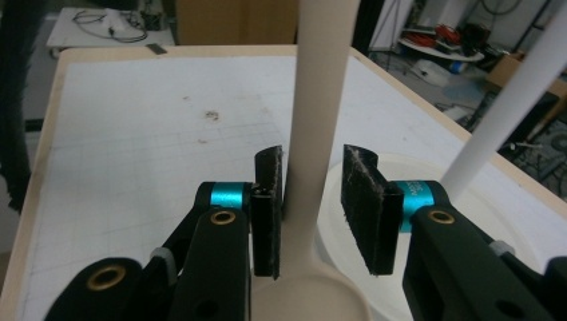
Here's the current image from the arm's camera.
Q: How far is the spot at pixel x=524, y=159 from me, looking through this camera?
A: 56.0 inches
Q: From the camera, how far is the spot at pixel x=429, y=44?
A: 102.2 inches
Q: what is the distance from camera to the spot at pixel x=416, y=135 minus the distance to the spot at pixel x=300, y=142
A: 12.7 inches
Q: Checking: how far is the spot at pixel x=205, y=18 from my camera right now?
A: 67.2 inches
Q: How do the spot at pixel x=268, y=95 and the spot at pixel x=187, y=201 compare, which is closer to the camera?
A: the spot at pixel x=187, y=201
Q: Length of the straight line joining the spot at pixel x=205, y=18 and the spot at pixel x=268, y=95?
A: 60.5 inches
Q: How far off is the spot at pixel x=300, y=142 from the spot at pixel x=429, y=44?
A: 118.4 inches
